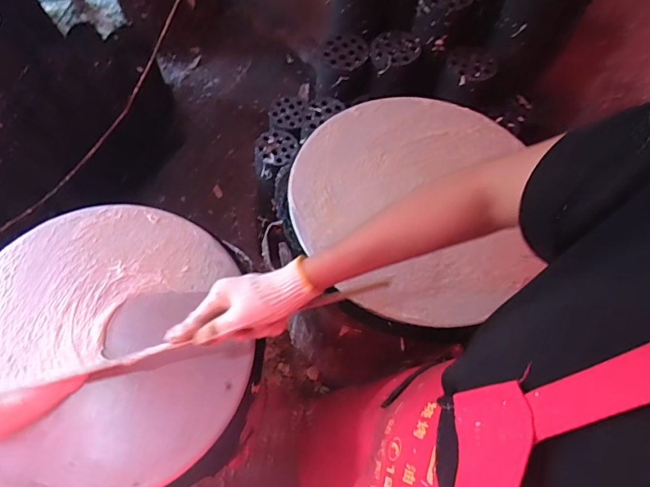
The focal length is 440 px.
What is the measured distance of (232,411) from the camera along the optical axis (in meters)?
0.50

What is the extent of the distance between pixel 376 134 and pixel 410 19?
0.41 m

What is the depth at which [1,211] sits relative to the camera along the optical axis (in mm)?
995

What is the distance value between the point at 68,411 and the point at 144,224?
254 mm

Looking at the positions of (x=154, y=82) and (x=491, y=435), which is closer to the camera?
(x=491, y=435)

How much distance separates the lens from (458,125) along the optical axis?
710 millimetres

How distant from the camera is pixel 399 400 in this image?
484 millimetres

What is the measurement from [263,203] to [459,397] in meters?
0.99

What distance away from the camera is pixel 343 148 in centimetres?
67.5

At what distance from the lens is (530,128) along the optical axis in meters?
1.02

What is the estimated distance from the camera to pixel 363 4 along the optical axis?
91.7 cm

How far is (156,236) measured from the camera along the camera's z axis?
583mm

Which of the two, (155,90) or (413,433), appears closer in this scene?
(413,433)

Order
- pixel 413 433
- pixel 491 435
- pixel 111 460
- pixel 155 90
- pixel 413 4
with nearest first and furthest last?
pixel 491 435 → pixel 413 433 → pixel 111 460 → pixel 413 4 → pixel 155 90

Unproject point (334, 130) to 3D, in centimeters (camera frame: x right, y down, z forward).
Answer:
(1.2, -17.3, 69.9)

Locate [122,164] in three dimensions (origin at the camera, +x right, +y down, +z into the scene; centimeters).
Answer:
(-68.1, -26.4, 144.3)

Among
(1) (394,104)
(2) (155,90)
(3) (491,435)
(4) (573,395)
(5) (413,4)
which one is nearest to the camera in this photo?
(4) (573,395)

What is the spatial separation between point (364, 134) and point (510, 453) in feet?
1.73

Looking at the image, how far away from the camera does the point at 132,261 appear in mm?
560

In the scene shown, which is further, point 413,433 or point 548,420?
point 413,433

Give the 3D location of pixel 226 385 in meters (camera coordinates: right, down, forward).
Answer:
(-0.117, 0.169, 0.506)

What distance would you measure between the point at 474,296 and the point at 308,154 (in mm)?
304

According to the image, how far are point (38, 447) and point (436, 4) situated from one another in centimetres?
97.2
